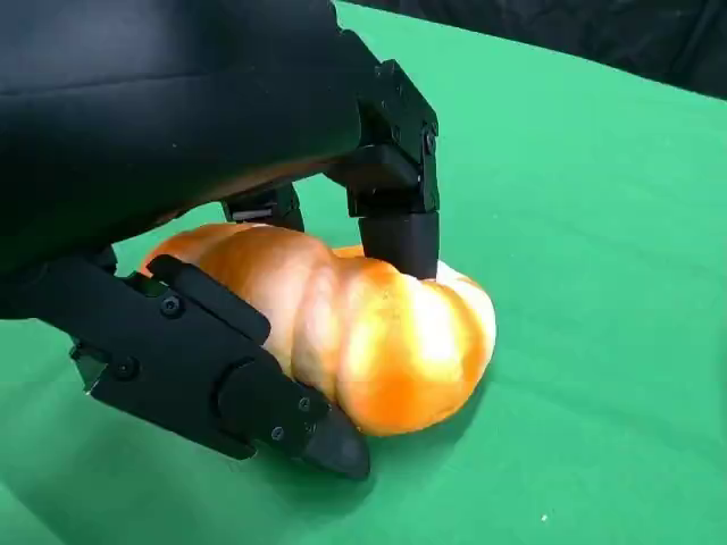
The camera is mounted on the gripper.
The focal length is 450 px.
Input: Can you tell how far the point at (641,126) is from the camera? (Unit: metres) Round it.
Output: Looks like 0.32 m.
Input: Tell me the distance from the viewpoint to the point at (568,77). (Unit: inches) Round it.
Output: Looks like 15 in.
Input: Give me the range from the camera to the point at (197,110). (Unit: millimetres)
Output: Roughly 65 mm.
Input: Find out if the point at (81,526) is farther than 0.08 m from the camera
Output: Yes.
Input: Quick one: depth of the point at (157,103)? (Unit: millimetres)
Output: The depth is 61 mm.
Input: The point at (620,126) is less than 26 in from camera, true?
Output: Yes.
